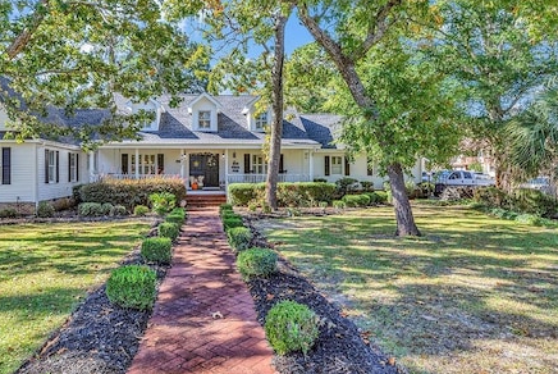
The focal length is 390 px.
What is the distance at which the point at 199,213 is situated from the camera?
16016 mm

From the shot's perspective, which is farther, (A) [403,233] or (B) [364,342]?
(A) [403,233]

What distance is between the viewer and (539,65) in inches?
716

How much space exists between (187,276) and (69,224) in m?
8.12

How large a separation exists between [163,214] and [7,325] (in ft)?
34.9

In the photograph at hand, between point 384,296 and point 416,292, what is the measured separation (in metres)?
0.57

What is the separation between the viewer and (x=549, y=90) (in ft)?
45.0

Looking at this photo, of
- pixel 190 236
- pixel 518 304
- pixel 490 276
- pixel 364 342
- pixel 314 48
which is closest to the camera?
pixel 364 342

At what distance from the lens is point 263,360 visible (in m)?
3.76

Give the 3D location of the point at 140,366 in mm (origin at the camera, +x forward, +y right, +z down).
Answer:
(3510, -1268, 1620)

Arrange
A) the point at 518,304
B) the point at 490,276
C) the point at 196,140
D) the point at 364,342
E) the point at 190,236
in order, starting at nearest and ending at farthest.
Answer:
1. the point at 364,342
2. the point at 518,304
3. the point at 490,276
4. the point at 190,236
5. the point at 196,140

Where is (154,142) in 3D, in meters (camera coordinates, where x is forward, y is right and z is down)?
(19.36, -6.47, -2.28)

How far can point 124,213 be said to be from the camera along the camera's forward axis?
15.1 m

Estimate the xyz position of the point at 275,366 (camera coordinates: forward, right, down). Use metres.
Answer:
(3.62, -0.05, 1.60)

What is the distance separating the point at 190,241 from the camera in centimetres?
973

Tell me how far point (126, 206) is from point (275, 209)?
251 inches

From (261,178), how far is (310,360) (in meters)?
18.0

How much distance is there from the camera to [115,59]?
11.2 metres

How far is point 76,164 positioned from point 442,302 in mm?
18721

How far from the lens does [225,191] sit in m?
20.1

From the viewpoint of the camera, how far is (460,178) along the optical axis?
31139 mm

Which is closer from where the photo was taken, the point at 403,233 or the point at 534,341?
the point at 534,341

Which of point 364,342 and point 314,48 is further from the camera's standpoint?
point 314,48
